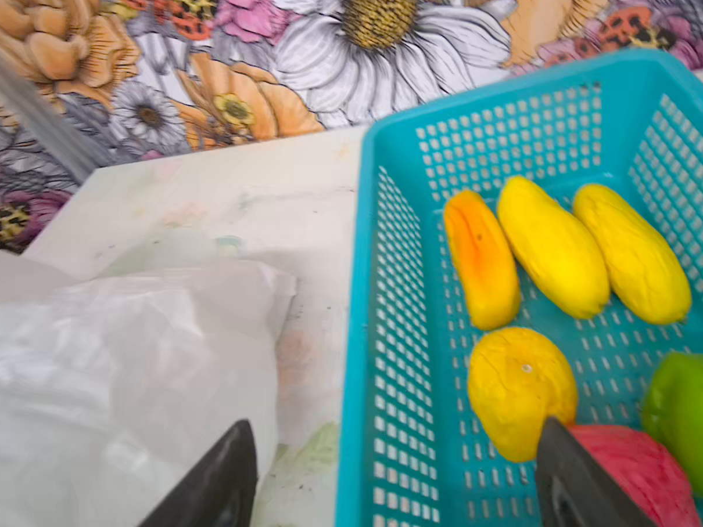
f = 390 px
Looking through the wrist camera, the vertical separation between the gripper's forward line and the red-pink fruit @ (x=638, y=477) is 12.0 centimeters down.
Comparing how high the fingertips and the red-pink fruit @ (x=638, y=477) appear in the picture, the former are higher.
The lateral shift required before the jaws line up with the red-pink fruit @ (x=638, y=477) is 12.8 centimeters right.
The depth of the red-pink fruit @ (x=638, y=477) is 20.6 centimeters.
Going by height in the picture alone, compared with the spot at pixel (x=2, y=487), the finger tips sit higher.
